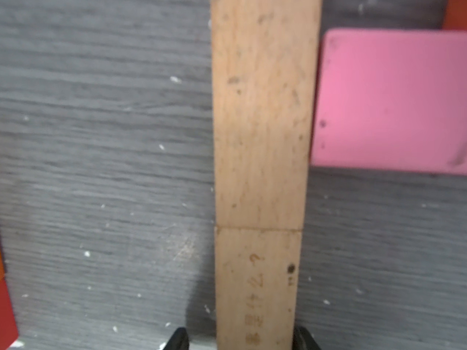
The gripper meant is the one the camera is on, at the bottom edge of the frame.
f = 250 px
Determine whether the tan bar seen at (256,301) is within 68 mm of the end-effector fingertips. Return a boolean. true
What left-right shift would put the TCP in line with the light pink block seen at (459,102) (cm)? 4.8 cm to the right
